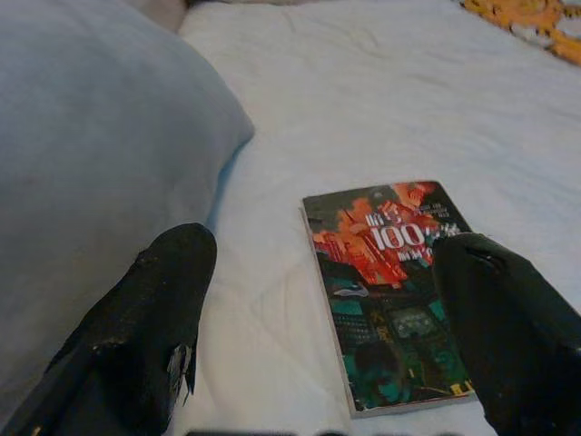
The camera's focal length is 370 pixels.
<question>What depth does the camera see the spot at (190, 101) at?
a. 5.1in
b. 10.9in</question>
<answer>b</answer>
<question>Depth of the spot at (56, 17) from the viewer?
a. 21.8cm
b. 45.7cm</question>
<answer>a</answer>
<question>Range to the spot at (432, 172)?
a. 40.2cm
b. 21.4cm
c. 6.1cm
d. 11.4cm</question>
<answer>a</answer>
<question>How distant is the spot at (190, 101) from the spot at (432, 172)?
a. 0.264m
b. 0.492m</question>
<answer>a</answer>
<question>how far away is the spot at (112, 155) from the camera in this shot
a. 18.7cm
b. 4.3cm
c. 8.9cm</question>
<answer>a</answer>
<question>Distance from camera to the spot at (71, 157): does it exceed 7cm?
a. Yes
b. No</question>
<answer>a</answer>
